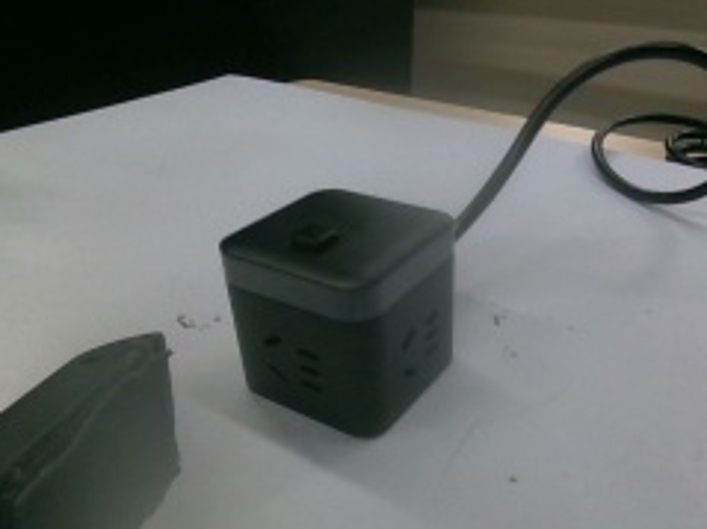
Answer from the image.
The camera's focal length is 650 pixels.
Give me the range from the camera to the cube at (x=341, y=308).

about 18 cm

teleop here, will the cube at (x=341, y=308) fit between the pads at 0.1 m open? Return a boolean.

true

